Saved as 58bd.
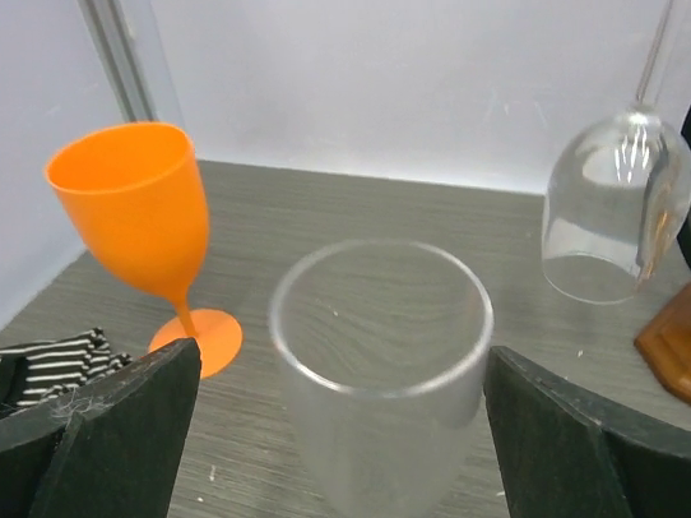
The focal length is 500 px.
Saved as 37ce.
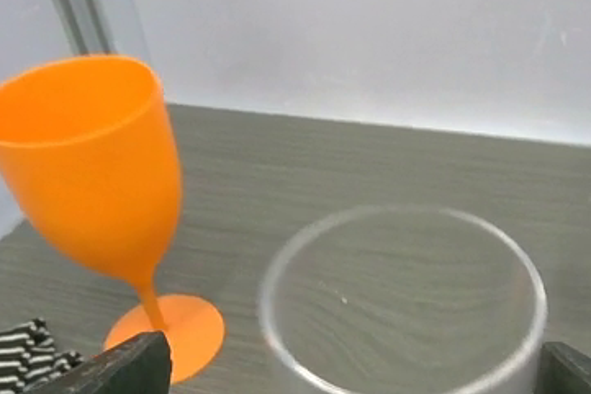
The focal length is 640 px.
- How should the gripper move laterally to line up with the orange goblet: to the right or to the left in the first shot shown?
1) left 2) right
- 1
